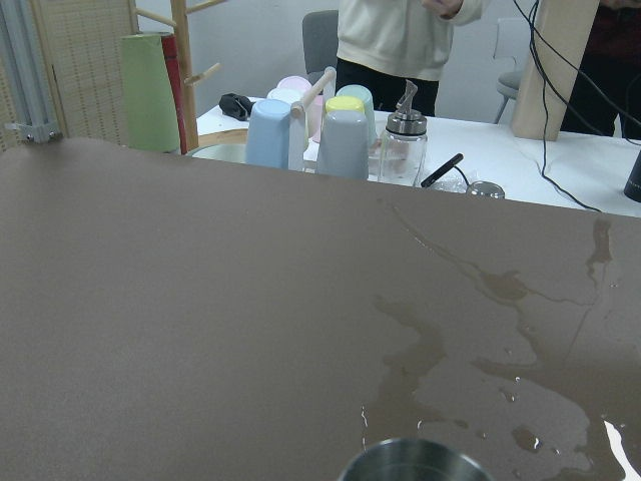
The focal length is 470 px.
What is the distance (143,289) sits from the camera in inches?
14.57

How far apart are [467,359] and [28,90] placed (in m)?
0.59

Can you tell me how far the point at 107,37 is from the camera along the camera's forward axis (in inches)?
58.11

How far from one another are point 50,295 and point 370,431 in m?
0.26

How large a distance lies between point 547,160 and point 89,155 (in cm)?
85.2

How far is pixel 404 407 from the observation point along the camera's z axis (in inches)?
11.35

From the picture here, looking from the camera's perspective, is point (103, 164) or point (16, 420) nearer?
point (16, 420)

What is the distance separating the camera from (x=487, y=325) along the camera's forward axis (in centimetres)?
35.7

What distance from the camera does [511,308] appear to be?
0.38m

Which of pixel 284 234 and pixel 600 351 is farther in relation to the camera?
pixel 284 234

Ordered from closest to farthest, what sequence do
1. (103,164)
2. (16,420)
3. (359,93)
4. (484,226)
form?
(16,420)
(484,226)
(103,164)
(359,93)

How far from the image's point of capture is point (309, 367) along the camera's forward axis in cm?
31.1

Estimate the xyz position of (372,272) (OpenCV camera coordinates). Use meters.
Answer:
(0.045, 0.025, 0.408)

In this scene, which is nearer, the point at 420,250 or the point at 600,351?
the point at 600,351

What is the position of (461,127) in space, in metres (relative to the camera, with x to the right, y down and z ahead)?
(0.338, -0.278, 1.123)

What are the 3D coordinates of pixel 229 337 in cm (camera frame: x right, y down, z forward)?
(-6.5, 6.7, 33.1)

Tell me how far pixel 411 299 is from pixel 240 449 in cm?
18.3

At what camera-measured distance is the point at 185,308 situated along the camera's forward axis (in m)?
0.35

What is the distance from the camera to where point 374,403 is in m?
0.29

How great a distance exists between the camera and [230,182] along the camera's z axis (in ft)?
1.78

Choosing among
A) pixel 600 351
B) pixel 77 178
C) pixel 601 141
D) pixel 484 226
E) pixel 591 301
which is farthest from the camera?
pixel 601 141

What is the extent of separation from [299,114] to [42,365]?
0.39 m

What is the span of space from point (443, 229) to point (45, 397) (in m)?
0.37
